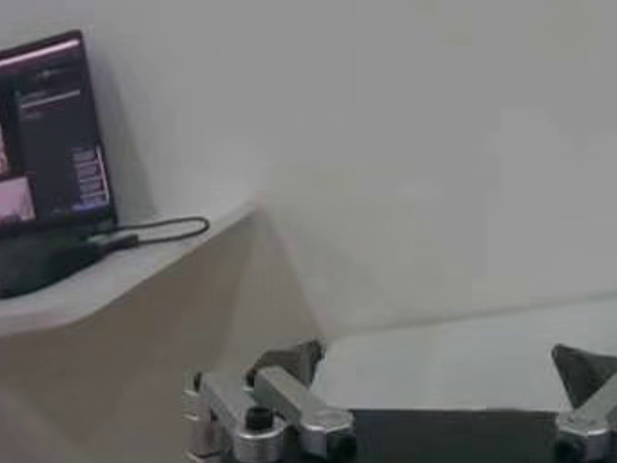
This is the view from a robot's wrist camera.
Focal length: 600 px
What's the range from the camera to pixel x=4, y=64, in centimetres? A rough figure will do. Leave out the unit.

86

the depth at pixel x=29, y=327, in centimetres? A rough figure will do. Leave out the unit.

52

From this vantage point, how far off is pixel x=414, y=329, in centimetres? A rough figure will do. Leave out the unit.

76

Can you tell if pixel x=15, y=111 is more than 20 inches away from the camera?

yes

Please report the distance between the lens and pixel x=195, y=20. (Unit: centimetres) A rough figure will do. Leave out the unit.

79

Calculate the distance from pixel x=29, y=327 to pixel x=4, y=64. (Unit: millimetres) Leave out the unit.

488

